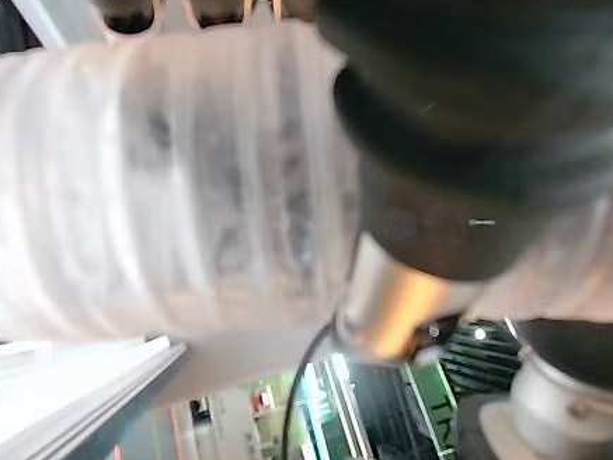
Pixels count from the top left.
Question: From the camera, how far is the spot at pixel <417, 128> in cm? Just the number.
Answer: 7.0

Question: Work out whether the spot at pixel <16, 316> or the spot at pixel <539, 434> is the more distant one.
Answer: spot at pixel <539, 434>

Question: How far is the spot at pixel <59, 68> away from the spot at pixel <501, 449> in cm? Just the number.
Answer: 23.9

Question: Please tell me the depth of the spot at pixel <209, 299> as seen from the camera. (Unit: cm) Just the number.
Answer: 10.4

Question: Which of these two is further from the camera: the spot at pixel <501, 449>, the spot at pixel <581, 243>?
Answer: spot at pixel <501, 449>

